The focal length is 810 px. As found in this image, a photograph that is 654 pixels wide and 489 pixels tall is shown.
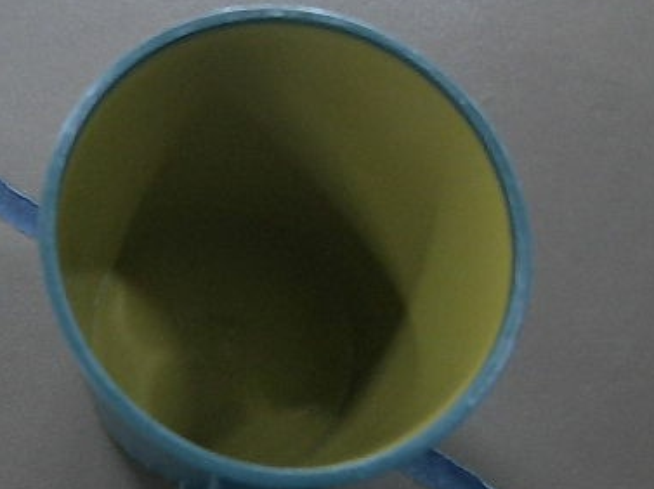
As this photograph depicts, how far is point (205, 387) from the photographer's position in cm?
21.0

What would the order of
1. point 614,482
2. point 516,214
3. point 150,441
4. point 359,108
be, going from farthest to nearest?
point 614,482
point 359,108
point 516,214
point 150,441

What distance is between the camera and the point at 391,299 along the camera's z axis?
196 millimetres

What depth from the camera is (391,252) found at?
191 mm

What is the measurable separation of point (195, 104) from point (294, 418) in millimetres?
89

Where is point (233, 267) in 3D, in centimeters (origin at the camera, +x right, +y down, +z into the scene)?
(-2.6, 0.6, 22.0)

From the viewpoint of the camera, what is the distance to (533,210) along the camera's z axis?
26.1cm

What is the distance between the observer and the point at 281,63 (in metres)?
0.160

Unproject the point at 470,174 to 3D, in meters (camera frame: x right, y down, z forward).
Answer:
(0.027, -0.013, 0.155)

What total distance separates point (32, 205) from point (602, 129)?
0.186m

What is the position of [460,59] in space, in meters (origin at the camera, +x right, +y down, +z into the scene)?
(0.045, -0.062, 0.275)

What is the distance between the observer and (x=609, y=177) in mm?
272

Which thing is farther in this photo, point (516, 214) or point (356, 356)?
point (356, 356)

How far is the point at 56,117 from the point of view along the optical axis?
0.761ft

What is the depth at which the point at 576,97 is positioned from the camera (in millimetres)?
281

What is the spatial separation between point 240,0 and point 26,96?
0.077m

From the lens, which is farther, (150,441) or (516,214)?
(516,214)

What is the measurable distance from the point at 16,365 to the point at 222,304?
0.184 ft

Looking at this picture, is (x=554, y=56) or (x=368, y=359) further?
(x=554, y=56)

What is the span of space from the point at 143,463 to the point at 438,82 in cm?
12.1

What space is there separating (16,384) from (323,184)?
0.094 metres

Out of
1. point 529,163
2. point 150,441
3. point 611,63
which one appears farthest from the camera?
point 611,63

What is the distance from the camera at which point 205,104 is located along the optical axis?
0.168 m
